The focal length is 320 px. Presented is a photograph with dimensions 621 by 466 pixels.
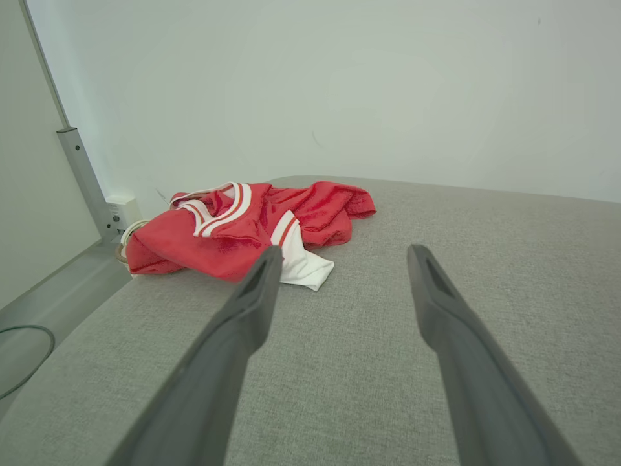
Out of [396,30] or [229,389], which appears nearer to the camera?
[229,389]

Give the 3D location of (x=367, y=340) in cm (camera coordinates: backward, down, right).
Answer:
(-22.4, 7.6, 4.0)

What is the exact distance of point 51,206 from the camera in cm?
75.1

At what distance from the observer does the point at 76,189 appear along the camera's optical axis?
80.0 centimetres

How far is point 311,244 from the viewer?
1.017 feet

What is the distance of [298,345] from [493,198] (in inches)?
12.85

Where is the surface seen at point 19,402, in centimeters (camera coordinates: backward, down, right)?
(-22.6, 11.6, -19.9)

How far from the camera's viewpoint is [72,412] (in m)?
0.214

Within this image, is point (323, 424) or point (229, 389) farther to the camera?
point (323, 424)

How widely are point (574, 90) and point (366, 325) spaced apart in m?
0.565

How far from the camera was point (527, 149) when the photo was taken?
1.783 ft

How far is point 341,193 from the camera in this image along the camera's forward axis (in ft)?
1.147

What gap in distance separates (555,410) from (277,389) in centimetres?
16.6

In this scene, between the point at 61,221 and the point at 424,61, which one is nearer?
the point at 424,61

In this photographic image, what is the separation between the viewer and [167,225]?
0.298 meters

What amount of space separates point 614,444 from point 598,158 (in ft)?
1.849

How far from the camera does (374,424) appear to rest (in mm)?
183
